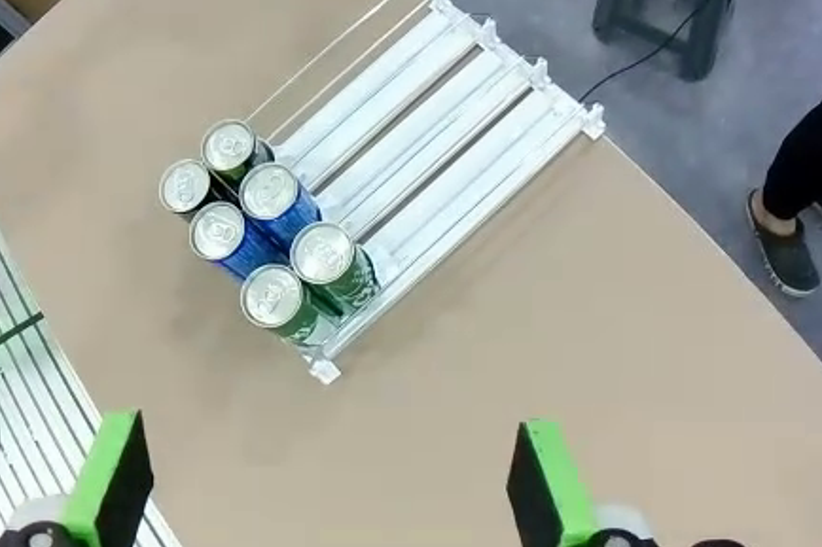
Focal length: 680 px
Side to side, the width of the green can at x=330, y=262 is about 5 centimeters.
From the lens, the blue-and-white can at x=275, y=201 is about 56 centimeters away.
